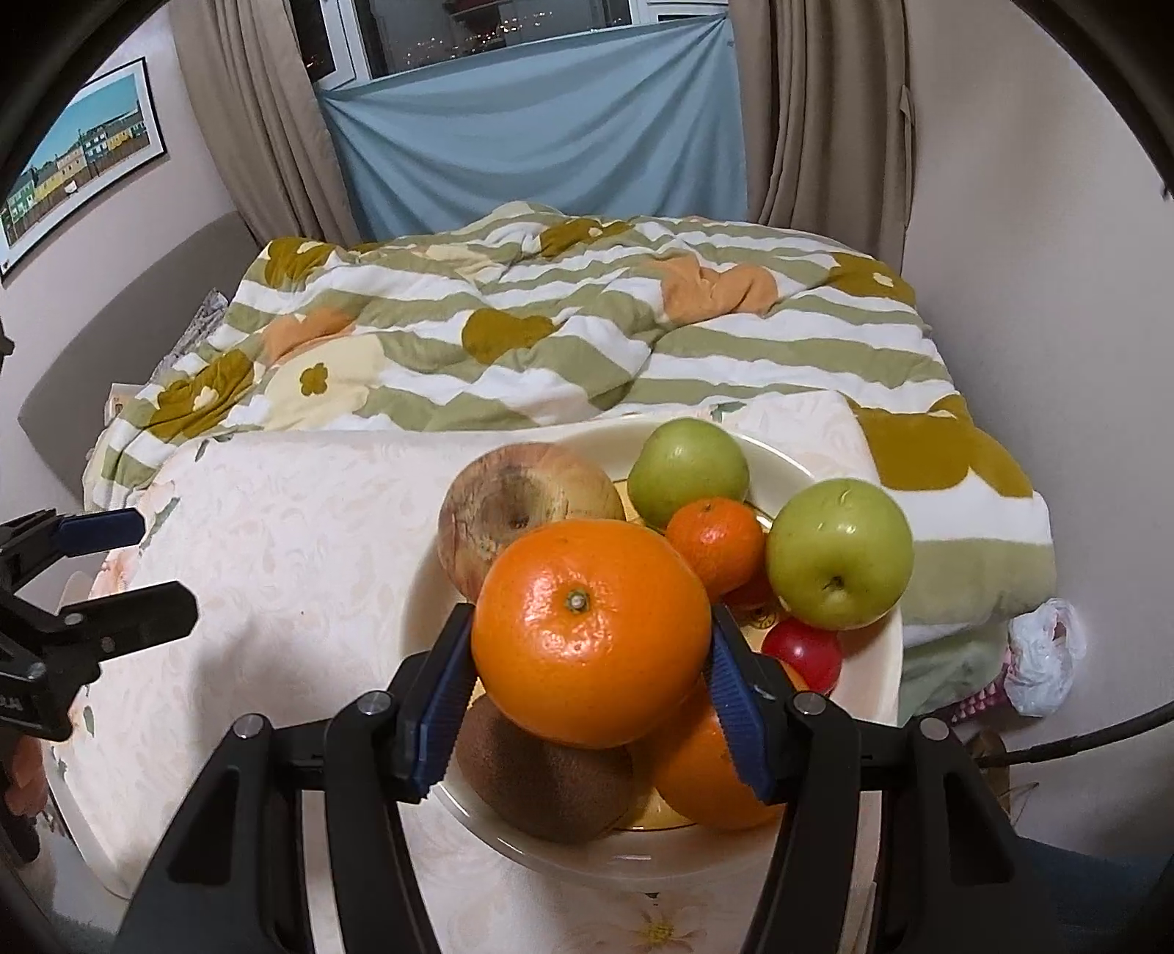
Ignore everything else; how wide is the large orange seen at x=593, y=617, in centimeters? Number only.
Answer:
5.3
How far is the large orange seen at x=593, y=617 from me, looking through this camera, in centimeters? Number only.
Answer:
8.9
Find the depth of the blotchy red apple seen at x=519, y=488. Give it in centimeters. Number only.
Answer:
15.8
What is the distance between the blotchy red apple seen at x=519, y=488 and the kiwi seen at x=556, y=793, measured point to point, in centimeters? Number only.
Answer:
10.3
